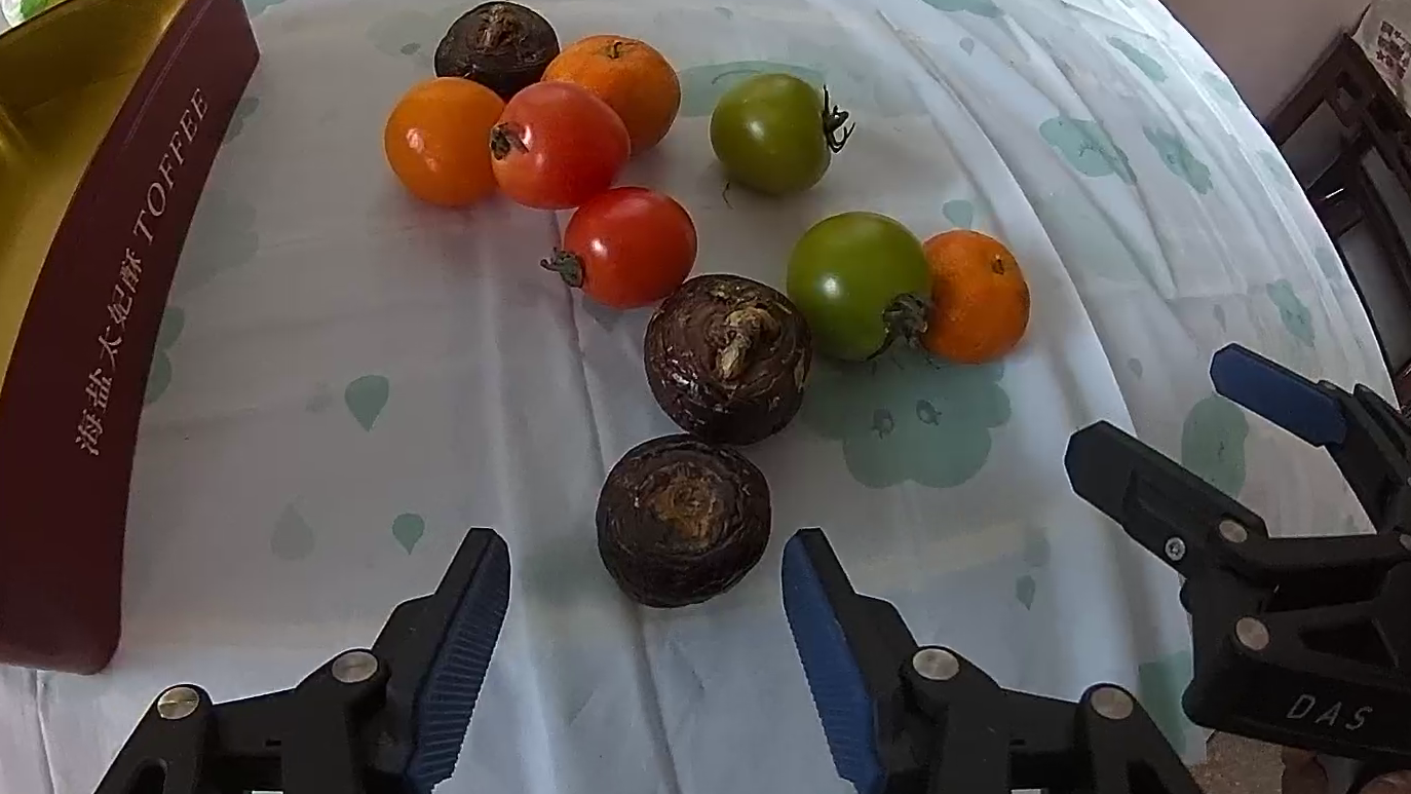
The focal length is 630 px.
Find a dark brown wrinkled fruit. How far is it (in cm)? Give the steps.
Location: (684, 509)
Edges: (597, 521), (770, 521)
Apparent size = 770 - 597 = 173 px
True size ≈ 3.4 cm
Distance = focal length × true size / apparent size = 630 × 3.4 / 173 = 12.4 cm
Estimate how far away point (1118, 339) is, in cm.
18.3
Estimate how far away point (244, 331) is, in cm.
14.6
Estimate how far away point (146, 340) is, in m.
0.134
